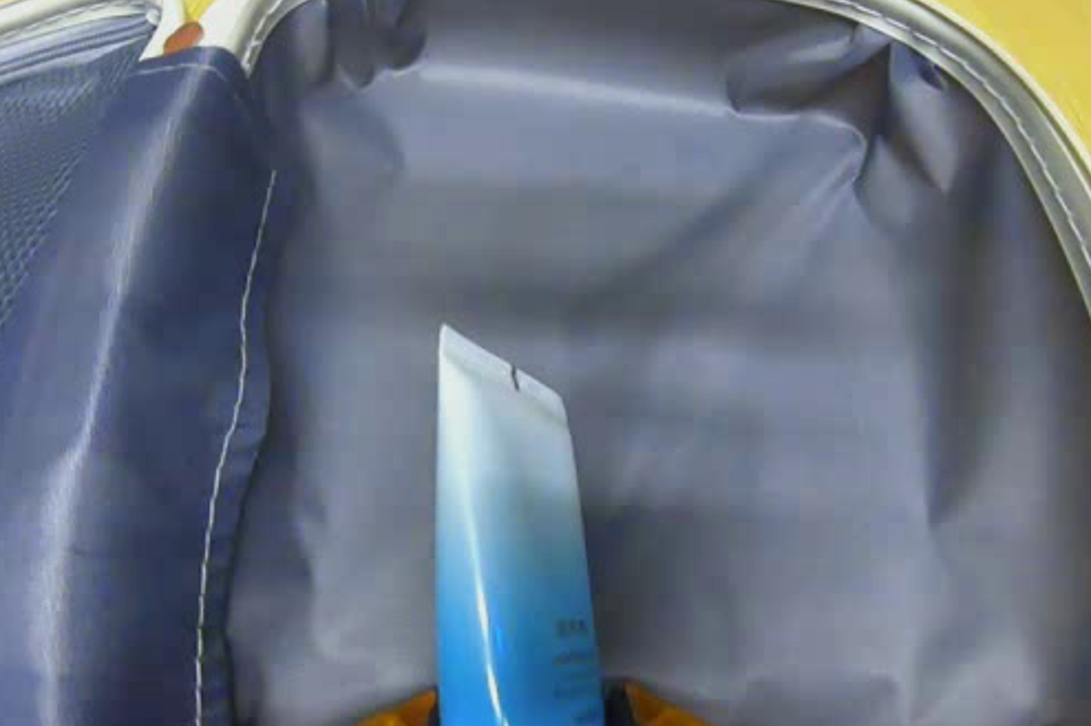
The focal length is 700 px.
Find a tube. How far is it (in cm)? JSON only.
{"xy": [511, 596], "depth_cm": 11.1}
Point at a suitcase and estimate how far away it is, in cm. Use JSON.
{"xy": [685, 336], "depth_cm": 16.3}
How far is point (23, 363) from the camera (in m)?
0.08
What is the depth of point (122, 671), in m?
0.08
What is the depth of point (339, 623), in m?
0.13
